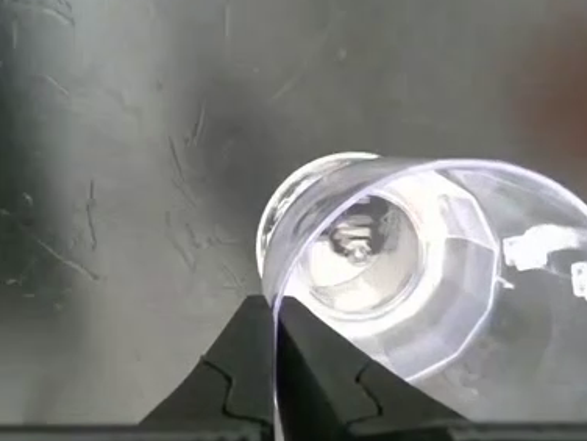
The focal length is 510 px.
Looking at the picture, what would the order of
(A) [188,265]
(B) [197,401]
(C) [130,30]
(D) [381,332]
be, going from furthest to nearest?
(A) [188,265]
(C) [130,30]
(D) [381,332]
(B) [197,401]

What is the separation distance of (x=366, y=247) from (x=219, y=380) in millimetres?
113

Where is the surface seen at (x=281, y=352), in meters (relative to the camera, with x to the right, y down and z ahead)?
(-0.002, 0.023, 0.088)

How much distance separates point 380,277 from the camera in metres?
0.168

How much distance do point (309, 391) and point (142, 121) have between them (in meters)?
0.152

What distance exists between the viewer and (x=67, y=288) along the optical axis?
20.5 cm

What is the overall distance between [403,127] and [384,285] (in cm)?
7.5

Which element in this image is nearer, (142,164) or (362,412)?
(362,412)

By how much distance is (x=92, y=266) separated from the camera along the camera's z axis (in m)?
0.205

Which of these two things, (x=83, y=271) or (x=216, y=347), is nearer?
(x=216, y=347)

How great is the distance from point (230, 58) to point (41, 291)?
125mm

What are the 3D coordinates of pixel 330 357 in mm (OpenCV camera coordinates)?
(5, 21, 77)

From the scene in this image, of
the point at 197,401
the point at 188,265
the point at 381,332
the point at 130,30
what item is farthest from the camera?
the point at 188,265

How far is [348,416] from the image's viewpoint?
6.1 centimetres

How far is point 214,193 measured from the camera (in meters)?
0.206

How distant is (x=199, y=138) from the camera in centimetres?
20.1

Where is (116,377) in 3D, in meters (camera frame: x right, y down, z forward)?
(-0.079, 0.070, 0.216)

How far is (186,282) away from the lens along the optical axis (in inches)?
8.34

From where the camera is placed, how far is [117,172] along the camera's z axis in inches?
7.84

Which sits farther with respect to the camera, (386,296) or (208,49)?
(208,49)

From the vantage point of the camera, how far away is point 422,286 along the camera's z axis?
0.521ft

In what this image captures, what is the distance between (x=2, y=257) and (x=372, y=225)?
0.497 feet

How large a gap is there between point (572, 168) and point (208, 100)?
0.498 feet
